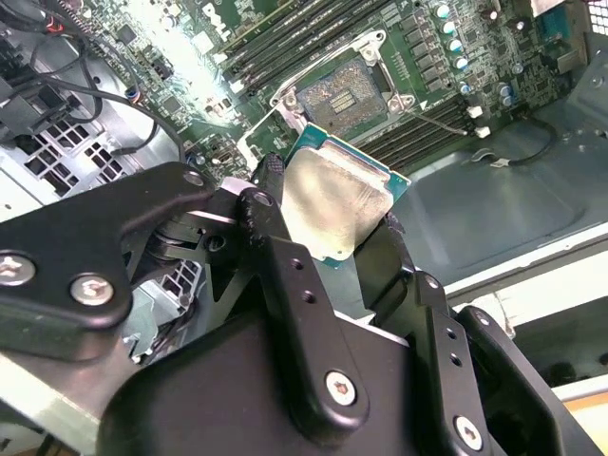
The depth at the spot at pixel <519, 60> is 28.7 cm.
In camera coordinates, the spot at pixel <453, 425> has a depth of 6.6 cm.
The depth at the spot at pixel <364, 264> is 14.8 cm.
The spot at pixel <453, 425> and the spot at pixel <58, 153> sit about 33.0 cm from each other.
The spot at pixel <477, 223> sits 26.1 cm from the camera.
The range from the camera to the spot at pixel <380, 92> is 30.0 cm.
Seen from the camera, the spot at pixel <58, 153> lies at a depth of 29.4 cm.
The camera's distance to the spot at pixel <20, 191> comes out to 27.0 cm.
